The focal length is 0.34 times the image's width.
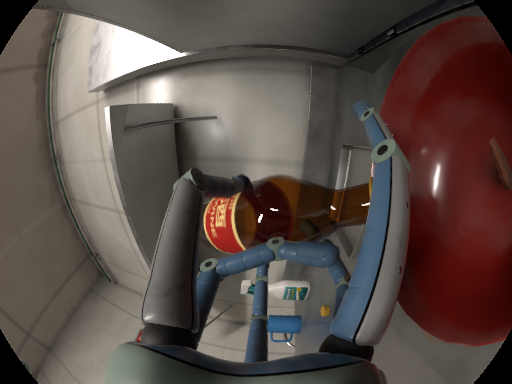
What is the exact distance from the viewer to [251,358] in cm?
7.2

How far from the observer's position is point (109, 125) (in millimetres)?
264

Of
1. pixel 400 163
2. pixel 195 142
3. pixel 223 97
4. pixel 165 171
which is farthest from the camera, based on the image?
pixel 195 142

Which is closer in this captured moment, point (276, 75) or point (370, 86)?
point (370, 86)

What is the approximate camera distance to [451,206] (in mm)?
92

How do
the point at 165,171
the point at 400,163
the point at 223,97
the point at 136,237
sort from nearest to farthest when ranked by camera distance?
the point at 400,163
the point at 136,237
the point at 223,97
the point at 165,171

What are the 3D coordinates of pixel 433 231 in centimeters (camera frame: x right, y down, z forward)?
(17.2, 3.8, 10.3)

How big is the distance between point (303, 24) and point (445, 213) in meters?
0.36

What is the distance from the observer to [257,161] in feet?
1.83

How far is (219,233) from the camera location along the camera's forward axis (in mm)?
164

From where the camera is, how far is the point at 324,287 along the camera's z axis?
436mm

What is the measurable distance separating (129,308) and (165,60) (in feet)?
5.82

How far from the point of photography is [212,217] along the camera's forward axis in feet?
0.57

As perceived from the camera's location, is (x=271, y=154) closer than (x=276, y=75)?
No

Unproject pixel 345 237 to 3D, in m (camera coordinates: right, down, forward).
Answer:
(0.198, 0.101, 0.343)

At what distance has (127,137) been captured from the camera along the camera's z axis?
325 millimetres

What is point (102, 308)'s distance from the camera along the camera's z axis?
898 millimetres

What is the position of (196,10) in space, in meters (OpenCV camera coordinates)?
(-0.094, -0.288, 0.157)

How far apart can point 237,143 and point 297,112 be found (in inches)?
8.33

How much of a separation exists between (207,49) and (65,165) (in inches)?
49.59

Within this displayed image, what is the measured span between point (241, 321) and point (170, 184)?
3.884 ft

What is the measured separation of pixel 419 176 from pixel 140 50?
2.369ft

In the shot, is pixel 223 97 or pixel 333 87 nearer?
pixel 333 87
